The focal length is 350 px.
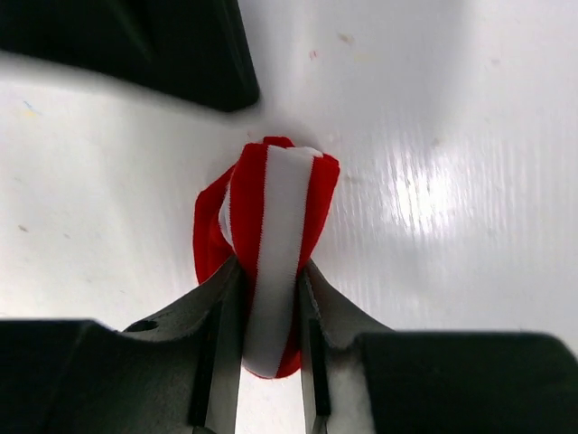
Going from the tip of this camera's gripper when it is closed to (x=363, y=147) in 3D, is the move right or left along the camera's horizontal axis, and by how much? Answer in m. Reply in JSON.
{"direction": "right", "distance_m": 0.039}

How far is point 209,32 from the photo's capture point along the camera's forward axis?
0.288 feet

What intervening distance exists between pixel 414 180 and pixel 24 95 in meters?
0.182

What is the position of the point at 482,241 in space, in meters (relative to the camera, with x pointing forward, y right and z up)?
(0.162, 0.090, -0.010)

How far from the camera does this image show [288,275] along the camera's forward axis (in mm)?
121

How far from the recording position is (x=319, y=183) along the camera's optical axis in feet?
0.391

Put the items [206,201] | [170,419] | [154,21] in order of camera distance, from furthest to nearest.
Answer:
1. [206,201]
2. [154,21]
3. [170,419]

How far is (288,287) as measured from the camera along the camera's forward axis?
0.399 feet

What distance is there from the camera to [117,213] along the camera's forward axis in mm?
172

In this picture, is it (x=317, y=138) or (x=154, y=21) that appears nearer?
(x=154, y=21)

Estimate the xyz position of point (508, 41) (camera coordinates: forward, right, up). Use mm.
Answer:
(142, 90, 72)

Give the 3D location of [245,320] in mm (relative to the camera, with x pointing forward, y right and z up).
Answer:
(126, -15, -36)

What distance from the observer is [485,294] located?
0.551ft

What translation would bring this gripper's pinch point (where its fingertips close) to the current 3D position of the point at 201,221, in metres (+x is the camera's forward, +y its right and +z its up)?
(-0.004, -0.029, 0.017)

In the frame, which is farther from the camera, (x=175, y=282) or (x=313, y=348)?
(x=175, y=282)

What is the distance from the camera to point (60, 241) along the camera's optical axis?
17.8 cm

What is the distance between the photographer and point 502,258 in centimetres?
16.3

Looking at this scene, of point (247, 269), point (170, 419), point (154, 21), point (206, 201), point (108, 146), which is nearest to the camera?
point (170, 419)

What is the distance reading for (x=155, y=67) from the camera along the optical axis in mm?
90

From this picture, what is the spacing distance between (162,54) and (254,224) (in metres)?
0.058

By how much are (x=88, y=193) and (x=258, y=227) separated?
101 millimetres

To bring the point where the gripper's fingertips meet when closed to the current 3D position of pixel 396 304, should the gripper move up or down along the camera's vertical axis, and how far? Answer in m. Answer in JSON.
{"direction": "down", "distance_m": 0.024}

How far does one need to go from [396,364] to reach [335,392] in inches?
1.04

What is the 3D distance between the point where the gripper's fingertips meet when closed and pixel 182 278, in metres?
0.056

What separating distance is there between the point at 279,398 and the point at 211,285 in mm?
116

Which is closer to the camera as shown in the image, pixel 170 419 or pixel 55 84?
pixel 170 419

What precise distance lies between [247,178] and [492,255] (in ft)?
0.397
